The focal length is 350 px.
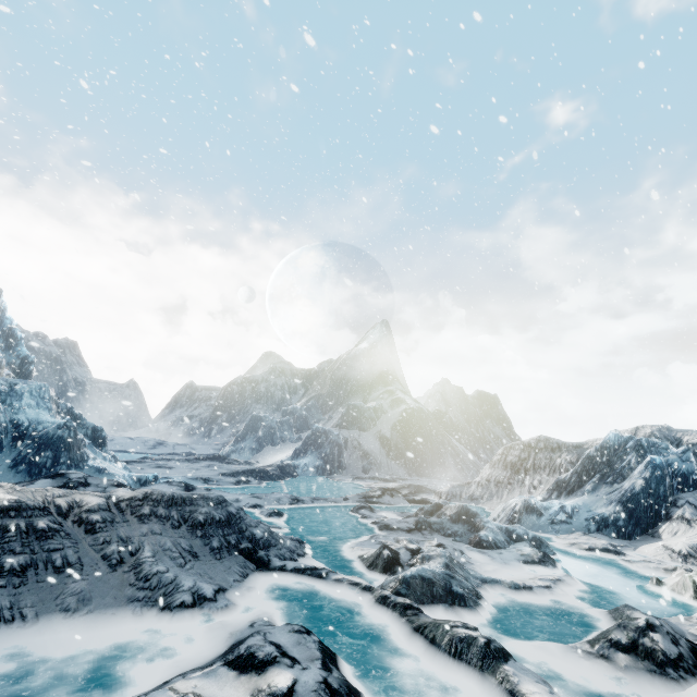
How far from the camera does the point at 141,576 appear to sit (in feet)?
21.3

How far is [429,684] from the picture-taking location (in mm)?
4844

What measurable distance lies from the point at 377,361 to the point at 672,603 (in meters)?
64.4

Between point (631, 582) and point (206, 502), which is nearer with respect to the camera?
point (206, 502)

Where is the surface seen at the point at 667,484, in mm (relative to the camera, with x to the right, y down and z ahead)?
(14968, 6371, 16375)

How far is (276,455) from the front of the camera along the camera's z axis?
158 feet

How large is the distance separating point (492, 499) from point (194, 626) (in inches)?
918

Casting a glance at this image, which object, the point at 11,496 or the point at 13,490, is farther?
the point at 13,490

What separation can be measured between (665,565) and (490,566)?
6195 mm

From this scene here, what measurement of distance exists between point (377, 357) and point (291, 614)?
67.8m

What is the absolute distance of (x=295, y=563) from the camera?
8.61 metres

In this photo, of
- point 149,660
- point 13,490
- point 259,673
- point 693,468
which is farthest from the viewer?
point 693,468

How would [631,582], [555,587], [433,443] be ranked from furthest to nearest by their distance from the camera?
[433,443], [631,582], [555,587]

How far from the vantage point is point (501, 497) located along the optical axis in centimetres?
2433

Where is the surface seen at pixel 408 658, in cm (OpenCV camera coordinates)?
(93, 475, 534)

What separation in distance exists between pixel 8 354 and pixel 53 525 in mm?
35727

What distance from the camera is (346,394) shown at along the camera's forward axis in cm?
6781

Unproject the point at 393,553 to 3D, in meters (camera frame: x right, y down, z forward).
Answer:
(1.19, 5.39, 9.16)

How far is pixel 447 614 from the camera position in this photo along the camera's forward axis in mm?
6738

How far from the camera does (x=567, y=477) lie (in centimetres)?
2011

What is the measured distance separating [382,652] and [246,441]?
1988 inches

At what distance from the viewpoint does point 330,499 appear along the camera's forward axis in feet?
66.2

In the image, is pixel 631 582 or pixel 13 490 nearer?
pixel 13 490
